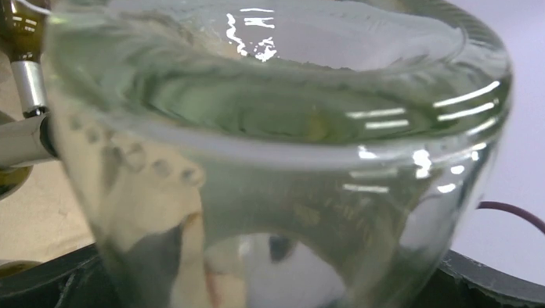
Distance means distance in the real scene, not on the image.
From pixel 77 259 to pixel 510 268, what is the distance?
776mm

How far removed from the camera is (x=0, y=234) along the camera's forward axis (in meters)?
0.41

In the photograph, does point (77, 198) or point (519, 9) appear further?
point (519, 9)

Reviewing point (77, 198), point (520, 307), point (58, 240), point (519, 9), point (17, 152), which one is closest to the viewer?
point (520, 307)

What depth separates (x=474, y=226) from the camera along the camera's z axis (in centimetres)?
66.3

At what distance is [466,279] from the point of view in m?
0.07

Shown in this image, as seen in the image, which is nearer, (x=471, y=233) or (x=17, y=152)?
(x=17, y=152)

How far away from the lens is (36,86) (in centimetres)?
41.7

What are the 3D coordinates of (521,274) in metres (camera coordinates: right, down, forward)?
(0.487, 0.236, 0.622)

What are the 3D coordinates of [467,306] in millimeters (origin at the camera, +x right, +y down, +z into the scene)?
(43, 33, 70)

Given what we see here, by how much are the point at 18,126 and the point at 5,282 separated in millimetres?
164

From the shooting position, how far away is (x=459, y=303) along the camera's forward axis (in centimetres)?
7.4

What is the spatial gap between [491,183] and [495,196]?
2.8 centimetres

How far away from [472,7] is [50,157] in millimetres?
795

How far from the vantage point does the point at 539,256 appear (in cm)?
61.1

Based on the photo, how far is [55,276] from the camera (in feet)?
0.26

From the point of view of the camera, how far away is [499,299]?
6.0 cm

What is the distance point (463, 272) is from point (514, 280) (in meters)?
0.01

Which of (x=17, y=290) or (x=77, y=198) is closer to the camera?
(x=17, y=290)

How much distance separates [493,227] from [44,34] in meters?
0.81

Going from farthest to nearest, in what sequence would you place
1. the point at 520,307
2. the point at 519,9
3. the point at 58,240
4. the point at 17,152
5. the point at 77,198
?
1. the point at 519,9
2. the point at 77,198
3. the point at 58,240
4. the point at 17,152
5. the point at 520,307

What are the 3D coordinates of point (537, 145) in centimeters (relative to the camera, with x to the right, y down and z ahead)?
(51.5, -1.8, 62.4)

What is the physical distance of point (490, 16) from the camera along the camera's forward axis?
2.206ft
